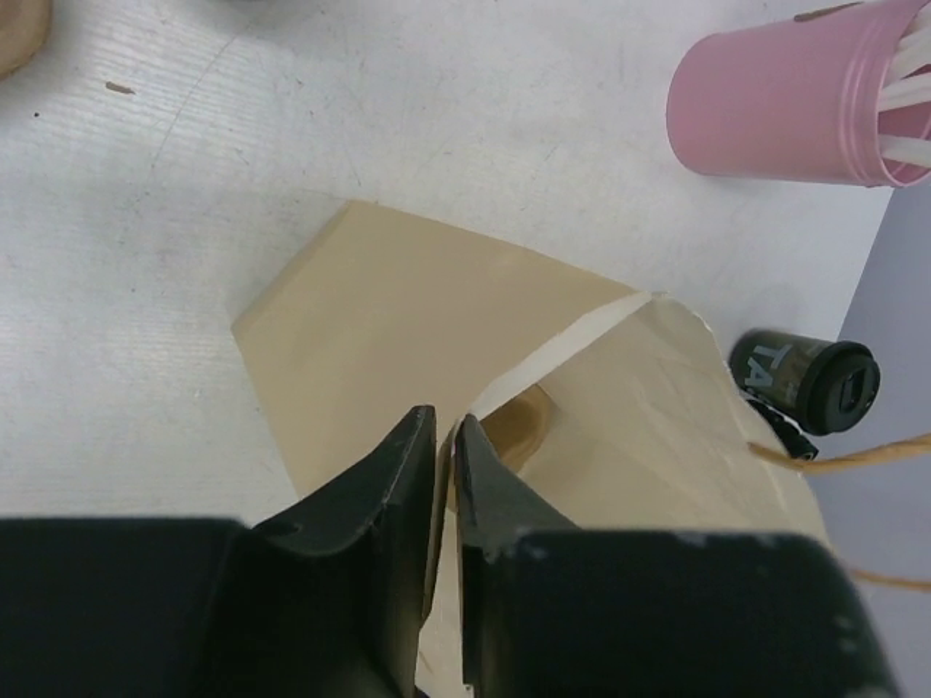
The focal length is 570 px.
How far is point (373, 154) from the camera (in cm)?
35.3
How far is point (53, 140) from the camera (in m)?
0.281
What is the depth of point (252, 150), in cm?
32.3
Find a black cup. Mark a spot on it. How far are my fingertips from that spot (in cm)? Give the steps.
Where the fingertips would meet: at (443, 421), depth ≈ 14.9 cm
Black cup: at (819, 381), depth ≈ 48.2 cm
Ahead = object depth − fingertip depth = 48.2 − 14.9 = 33.3 cm
Right of the fingertips ≈ 30.9 cm
Down from the fingertips ≈ 0.5 cm
Straight-line distance = √(ahead² + right² + down²) = √(33.3² + 30.9² + 0.5²) = 45.4 cm
